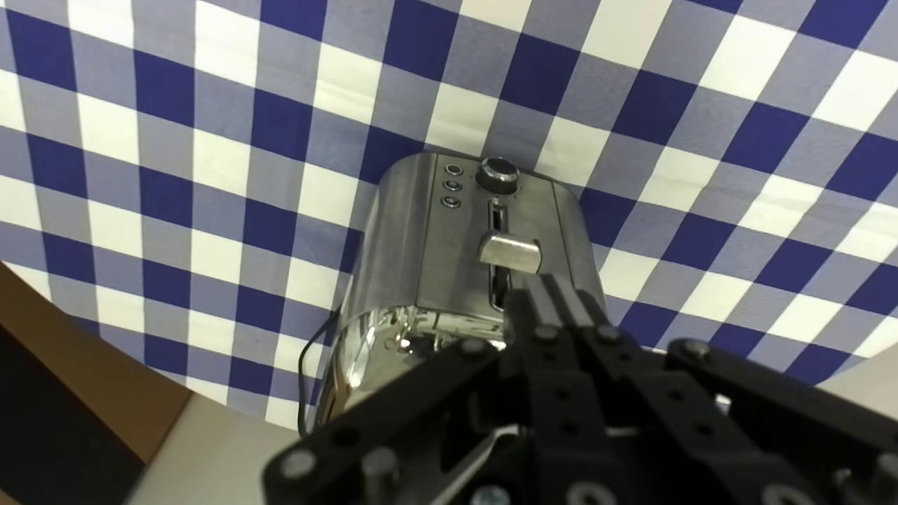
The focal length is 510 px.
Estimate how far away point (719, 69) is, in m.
0.33
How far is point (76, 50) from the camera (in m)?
0.35
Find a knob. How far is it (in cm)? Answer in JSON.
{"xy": [497, 176], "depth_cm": 32.0}
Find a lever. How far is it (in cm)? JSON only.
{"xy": [510, 253], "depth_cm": 25.1}
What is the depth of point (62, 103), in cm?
36.6
